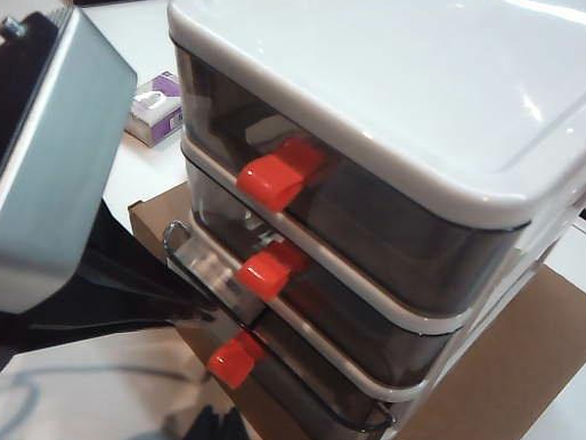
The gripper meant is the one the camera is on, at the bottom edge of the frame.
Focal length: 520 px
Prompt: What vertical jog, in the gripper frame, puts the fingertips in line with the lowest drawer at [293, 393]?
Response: Down: 9.2 cm

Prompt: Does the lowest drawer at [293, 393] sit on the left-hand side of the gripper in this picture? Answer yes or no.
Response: No

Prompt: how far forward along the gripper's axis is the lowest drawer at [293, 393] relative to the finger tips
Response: 8.8 cm

